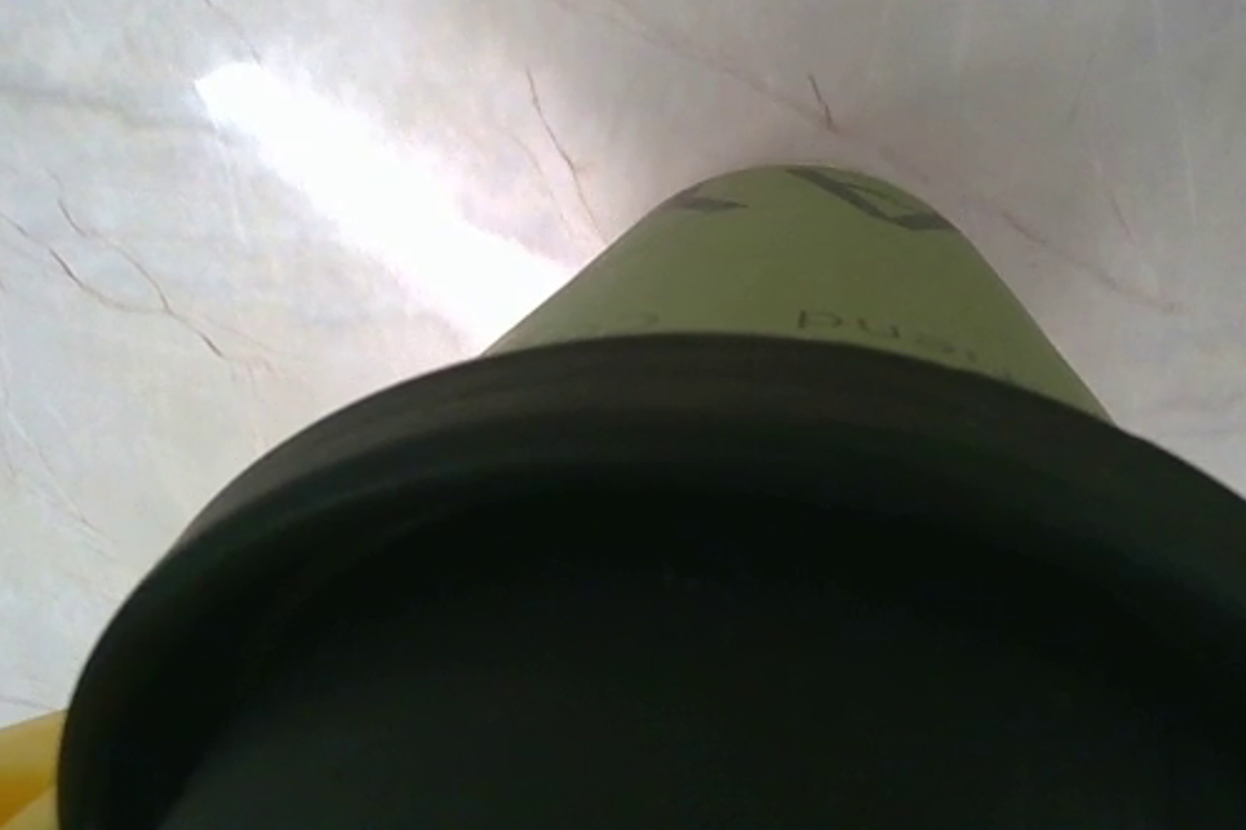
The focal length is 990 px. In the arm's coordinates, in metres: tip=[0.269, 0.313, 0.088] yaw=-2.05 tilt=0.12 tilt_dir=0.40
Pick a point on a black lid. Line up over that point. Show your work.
Black lid: pixel (744, 641)
Going straight down, the gripper lands at: (759, 382)
Gap right in the picture ≈ 0.004 m
Gap up in the picture ≈ 0.039 m, ignoring height (the point only appears below the landing spot because of the viewpoint)
Picture right, in the arm's axes = (cos(yaw), sin(yaw)) = (cos(-2.05), sin(-2.05)) = (-0.461, -0.887)
Picture up, in the arm's axes = (-sin(yaw), cos(yaw)) = (0.887, -0.461)
Move = gap right * picture right + gap up * picture up = 0.004 * (-0.461, -0.887) + 0.039 * (0.887, -0.461) = (0.033, -0.022) m
Goal = tip + move = (0.269, 0.313) + (0.033, -0.022) = (0.302, 0.291) m
Length of the move = sqrt(0.033^2 + (-0.022)^2) = 0.040 m
Lined up to begin with (within 0.02 m)? 0.040 >= 0.02, so no
